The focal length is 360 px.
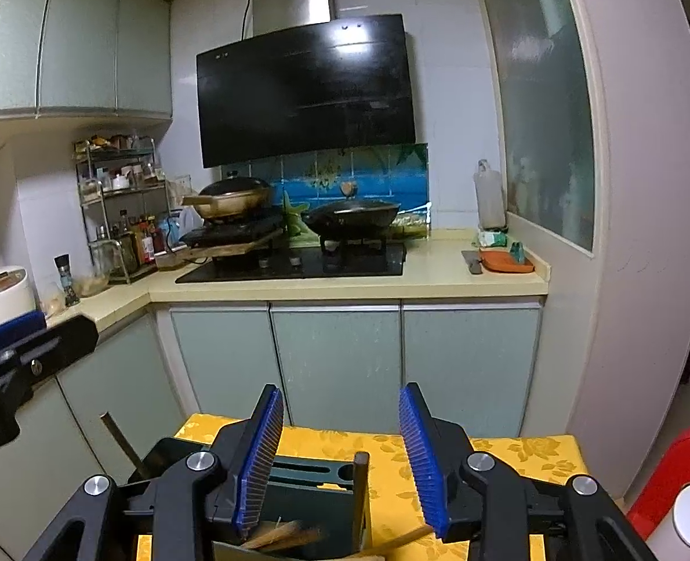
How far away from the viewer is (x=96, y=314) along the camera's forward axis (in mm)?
880

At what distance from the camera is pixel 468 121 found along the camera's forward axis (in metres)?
1.23

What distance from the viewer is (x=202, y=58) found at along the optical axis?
1195 mm

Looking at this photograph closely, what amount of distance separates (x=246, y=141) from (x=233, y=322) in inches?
28.26

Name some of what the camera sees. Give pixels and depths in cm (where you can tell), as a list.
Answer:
- dark upright chopstick (359, 493)
- holder (310, 554): 26.7 cm

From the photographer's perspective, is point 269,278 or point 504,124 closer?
point 269,278

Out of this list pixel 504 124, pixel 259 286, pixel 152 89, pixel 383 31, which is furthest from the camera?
pixel 152 89

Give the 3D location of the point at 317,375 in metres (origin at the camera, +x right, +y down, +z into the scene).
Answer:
(-0.081, 0.278, 1.022)

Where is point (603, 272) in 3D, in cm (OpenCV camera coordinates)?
(47.1, -2.3, 52.9)

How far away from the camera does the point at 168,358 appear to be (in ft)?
3.70

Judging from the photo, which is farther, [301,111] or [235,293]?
[301,111]

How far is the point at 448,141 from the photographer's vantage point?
1271 millimetres

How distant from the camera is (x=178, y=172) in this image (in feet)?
4.92

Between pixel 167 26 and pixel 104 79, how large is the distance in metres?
0.56

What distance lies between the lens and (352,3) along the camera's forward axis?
115.6 centimetres

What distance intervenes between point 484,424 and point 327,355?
53.2 cm

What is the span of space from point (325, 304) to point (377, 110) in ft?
2.38

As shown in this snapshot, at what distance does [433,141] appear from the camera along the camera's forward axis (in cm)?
128.2
